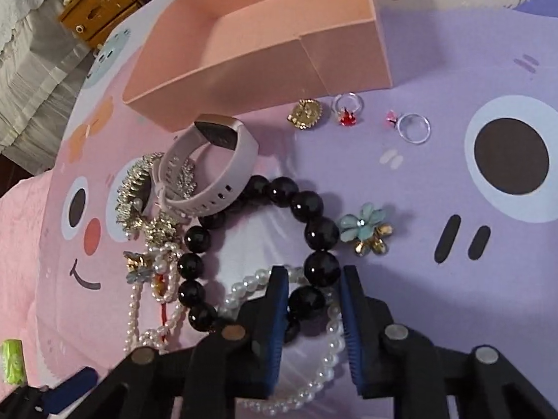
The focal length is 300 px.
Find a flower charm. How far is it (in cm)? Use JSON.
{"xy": [366, 234], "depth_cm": 12.7}
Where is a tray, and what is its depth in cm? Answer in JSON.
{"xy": [263, 19], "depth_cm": 21.4}
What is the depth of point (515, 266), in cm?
10.7
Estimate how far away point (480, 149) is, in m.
0.128
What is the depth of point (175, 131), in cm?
20.9
